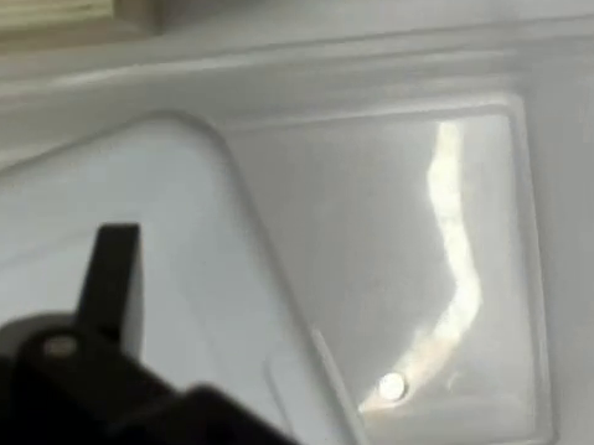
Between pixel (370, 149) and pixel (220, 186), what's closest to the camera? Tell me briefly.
Looks like pixel (220, 186).

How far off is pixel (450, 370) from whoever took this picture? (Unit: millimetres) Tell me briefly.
Roughly 395 mm.

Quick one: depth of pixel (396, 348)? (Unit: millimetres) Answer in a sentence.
The depth is 392 mm.

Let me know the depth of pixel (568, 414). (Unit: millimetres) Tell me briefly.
Approximately 401 mm.

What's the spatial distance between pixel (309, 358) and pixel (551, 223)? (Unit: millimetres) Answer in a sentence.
That's roughly 168 mm.

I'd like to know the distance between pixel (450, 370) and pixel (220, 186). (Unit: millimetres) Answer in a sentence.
I'd say 186 mm.

